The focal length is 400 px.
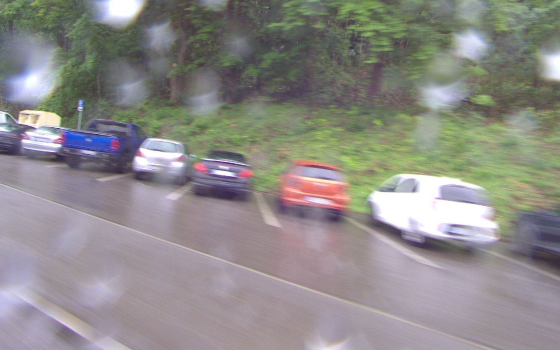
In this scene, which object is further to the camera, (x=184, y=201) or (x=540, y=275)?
(x=184, y=201)

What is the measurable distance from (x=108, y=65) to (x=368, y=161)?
20620mm

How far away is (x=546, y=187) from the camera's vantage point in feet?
43.2

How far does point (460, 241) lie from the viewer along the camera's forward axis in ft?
26.0

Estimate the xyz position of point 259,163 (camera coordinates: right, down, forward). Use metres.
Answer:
(-0.88, -0.49, 17.49)

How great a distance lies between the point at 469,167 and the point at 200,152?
12.5m

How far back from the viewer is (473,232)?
308 inches

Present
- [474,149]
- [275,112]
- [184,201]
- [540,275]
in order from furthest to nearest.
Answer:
[275,112] → [474,149] → [184,201] → [540,275]

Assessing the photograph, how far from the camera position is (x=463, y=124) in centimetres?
1975

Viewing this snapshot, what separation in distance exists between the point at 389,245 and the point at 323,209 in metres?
1.85

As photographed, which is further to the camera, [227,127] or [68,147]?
[227,127]

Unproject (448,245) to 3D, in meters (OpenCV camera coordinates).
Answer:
(3.49, 1.41, 8.06)

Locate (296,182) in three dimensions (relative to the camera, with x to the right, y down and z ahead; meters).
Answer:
(0.45, 0.18, 10.22)

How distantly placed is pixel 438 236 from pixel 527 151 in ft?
35.7

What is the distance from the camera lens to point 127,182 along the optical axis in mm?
13527

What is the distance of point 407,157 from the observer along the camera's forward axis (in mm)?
16771

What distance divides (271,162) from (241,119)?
6.45 m

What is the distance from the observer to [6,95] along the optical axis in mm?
37142

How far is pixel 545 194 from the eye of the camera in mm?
12811

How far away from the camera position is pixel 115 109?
27.8 m

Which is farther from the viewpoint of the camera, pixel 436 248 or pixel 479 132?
pixel 479 132

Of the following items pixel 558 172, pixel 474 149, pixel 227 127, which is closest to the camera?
pixel 558 172

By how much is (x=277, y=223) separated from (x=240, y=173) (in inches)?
131
